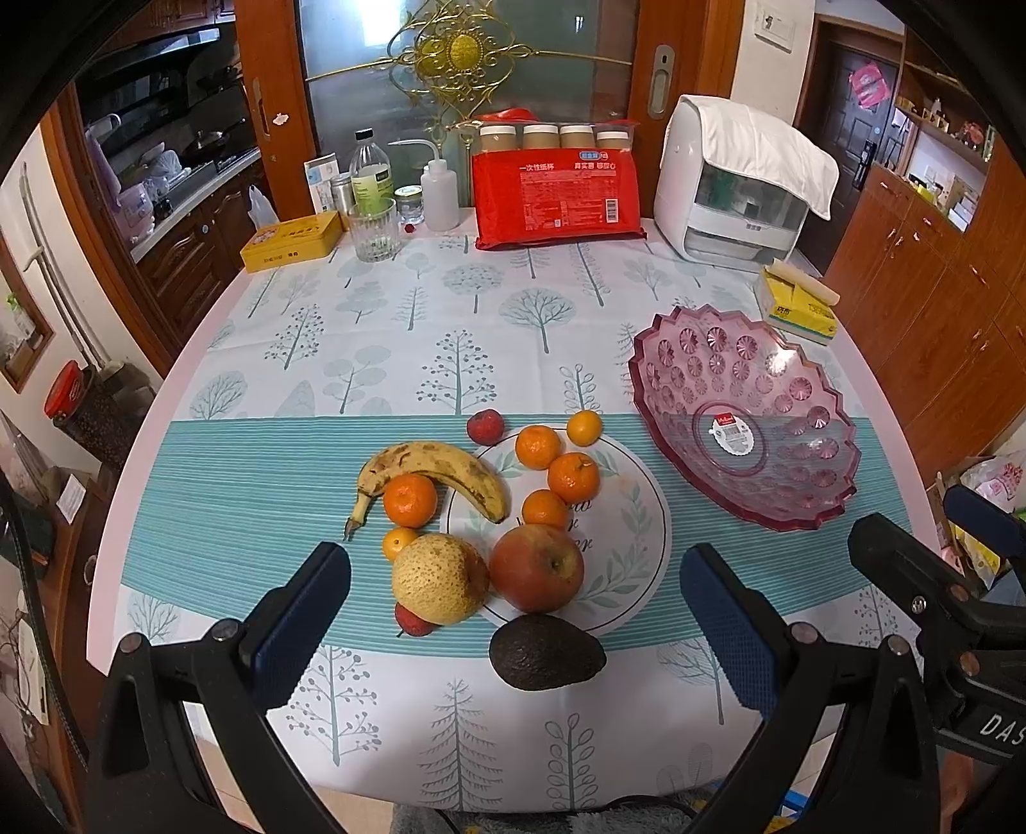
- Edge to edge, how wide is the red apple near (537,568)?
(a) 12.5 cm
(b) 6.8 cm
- (b)
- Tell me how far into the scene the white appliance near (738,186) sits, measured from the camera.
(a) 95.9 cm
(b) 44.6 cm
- (b)
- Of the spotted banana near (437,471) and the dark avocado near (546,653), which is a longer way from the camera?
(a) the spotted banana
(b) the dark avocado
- (a)
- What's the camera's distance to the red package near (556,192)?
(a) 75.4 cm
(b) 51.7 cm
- (b)
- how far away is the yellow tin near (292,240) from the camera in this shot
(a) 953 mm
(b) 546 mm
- (b)
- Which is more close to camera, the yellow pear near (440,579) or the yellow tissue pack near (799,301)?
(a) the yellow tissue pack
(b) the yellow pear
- (b)
